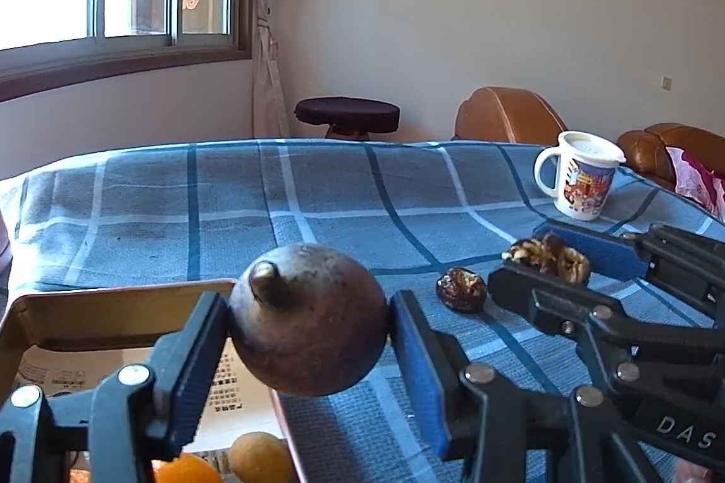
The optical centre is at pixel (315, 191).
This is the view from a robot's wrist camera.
Relative to the camera, what is the 3D location of the printed mug? Give three values in centimeters along the axes x right, y down, z forward. -> (34.9, -5.0, 38.2)
